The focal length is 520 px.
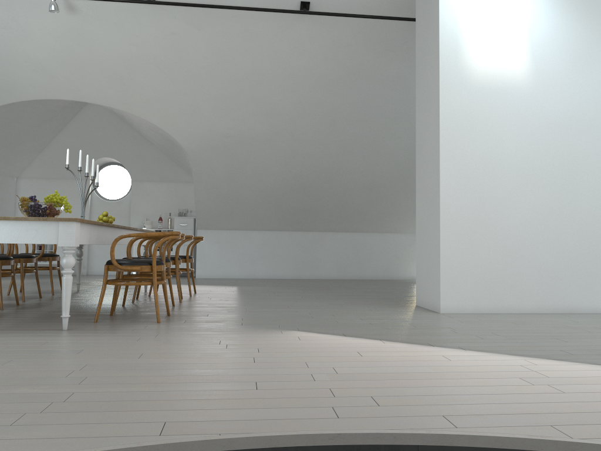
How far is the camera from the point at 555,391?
7.51 ft

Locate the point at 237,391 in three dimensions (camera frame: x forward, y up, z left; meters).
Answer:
(2.21, -0.77, 0.27)

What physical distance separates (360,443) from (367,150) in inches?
277

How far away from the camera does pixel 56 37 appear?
6.66 m

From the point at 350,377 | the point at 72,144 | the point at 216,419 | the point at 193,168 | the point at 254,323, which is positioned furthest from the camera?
the point at 72,144

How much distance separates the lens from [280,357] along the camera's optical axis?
2908mm

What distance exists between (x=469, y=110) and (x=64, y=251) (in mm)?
3893

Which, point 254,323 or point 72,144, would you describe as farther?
point 72,144

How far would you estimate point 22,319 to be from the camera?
4.18 meters

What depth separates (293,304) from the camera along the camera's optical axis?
5572mm

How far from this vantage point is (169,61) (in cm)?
702

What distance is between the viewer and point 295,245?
32.8 feet

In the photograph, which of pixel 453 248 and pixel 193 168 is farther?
pixel 193 168

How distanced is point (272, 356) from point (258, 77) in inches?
202

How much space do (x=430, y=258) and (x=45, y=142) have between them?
756 cm

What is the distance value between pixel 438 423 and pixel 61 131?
9.33 m

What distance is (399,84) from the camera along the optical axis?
7522 mm

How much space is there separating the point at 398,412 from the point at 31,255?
4925 mm

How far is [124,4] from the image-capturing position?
6.37 metres

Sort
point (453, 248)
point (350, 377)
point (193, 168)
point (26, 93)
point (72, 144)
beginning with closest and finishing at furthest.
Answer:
point (350, 377) < point (453, 248) < point (26, 93) < point (193, 168) < point (72, 144)

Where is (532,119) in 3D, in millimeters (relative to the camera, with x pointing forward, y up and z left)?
(5242, 910, -2333)

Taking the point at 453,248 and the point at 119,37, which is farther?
the point at 119,37

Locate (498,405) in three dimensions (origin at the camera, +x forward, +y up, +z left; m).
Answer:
(2.07, -0.78, -0.79)
